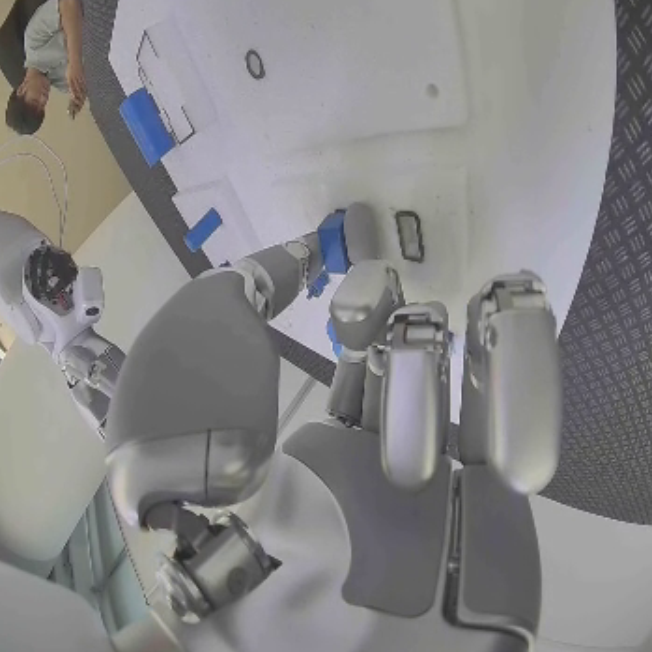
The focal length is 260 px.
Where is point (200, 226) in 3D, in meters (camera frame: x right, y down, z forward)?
(-0.111, -0.068, 0.201)

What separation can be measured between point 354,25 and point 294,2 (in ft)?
0.085

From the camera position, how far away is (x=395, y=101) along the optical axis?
7.2 centimetres

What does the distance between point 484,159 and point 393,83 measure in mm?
39

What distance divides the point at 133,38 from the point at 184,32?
0.097 meters

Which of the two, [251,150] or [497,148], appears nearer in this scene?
[497,148]

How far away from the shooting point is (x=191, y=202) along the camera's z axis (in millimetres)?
240

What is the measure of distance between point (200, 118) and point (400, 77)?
0.443 ft

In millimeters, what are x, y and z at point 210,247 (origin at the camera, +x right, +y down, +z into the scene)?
(-144, -76, 289)

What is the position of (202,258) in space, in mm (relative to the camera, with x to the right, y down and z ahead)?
(-229, -96, 430)

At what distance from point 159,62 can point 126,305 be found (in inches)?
59.58

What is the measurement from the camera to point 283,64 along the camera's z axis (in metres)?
0.083

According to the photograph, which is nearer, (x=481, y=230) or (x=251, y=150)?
(x=481, y=230)

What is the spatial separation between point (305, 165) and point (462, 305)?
0.339ft

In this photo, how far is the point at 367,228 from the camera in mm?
118

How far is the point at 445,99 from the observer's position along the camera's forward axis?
6.2 cm

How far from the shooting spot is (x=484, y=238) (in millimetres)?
92

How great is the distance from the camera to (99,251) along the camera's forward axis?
997mm

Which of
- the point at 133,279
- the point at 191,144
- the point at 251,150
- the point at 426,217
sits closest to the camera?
the point at 426,217

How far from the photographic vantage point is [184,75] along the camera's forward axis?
0.113 metres

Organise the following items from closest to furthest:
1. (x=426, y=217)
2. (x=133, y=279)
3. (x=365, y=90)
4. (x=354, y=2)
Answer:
1. (x=354, y=2)
2. (x=365, y=90)
3. (x=426, y=217)
4. (x=133, y=279)

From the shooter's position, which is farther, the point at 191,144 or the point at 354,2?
the point at 191,144

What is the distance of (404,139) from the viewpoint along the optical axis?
0.276 feet
